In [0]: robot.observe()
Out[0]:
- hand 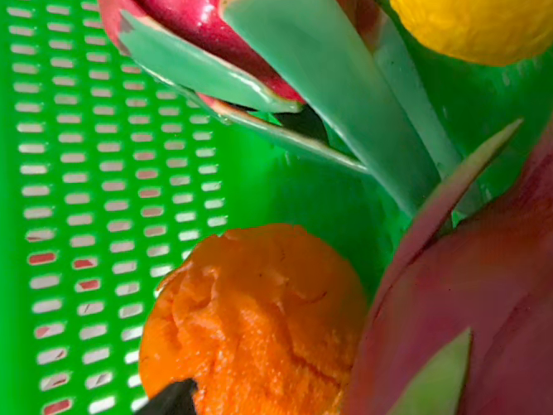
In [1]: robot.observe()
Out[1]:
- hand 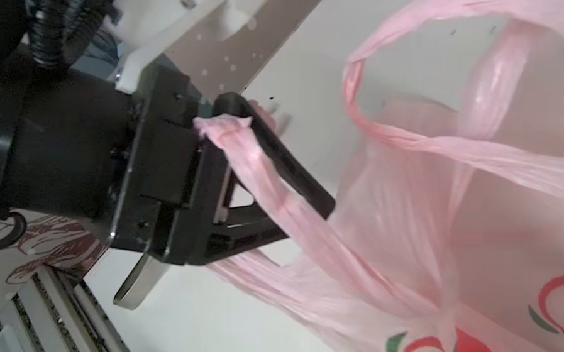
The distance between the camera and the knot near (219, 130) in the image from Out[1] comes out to 15.9 cm.
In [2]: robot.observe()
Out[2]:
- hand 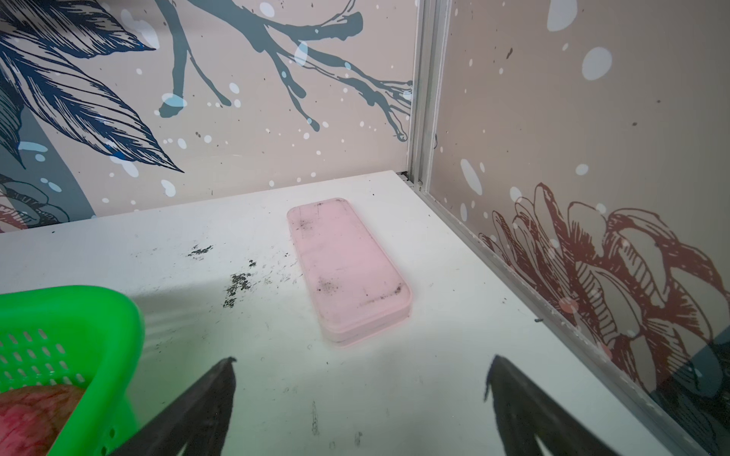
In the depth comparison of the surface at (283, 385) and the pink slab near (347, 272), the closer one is the surface at (283, 385).
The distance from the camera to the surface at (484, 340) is 22.9 cm.
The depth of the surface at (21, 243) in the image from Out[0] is 22.4 cm.
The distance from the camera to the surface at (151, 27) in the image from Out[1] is 20.5 cm.
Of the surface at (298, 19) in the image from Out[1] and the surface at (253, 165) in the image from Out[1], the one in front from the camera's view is the surface at (253, 165) in the image from Out[1].
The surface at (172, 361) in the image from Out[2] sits 21.9 cm from the camera.
